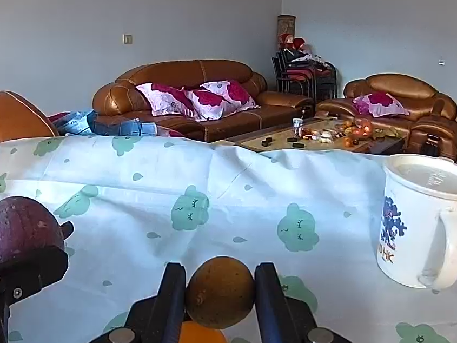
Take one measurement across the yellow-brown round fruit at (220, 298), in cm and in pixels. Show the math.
Physical size: about 2.7 cm
Edge pixels: (220, 256), (220, 329)
Size in the image = 329 - 256 = 73 px
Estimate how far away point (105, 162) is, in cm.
42.8
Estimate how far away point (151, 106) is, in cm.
240.9
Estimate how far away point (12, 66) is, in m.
2.08
